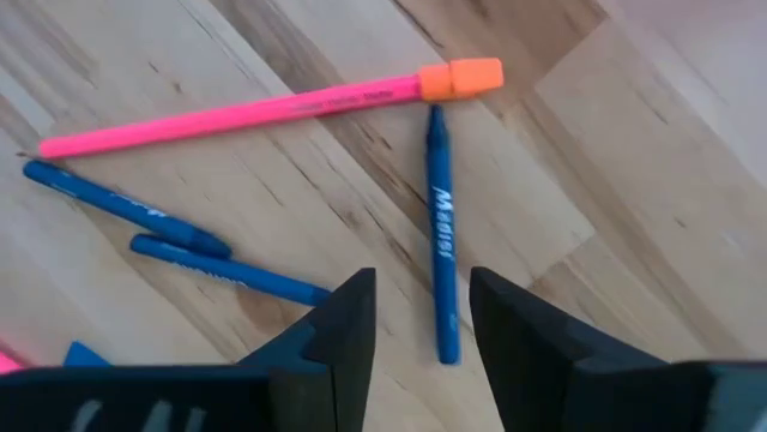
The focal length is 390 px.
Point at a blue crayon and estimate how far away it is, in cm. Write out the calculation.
Location: (169, 227)
Opposite edges: (24, 165), (230, 254)
Size in the image = √((230 − 24)² + (254 − 165)²) = 224 px
Actual size ≈ 8.9 cm
Depth = focal length × actual size / size in the image = 390 × 8.9 / 224 = 15.5 cm
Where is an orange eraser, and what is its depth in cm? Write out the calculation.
Location: (457, 79)
Opposite edges: (421, 84), (502, 72)
Size in the image = √((502 − 421)² + (84 − 72)²) = 82 px
Actual size ≈ 2.6 cm
Depth = focal length × actual size / size in the image = 390 × 2.6 / 82 = 12.4 cm
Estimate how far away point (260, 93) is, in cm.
13.7
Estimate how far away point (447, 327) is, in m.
0.136
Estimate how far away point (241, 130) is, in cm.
14.1
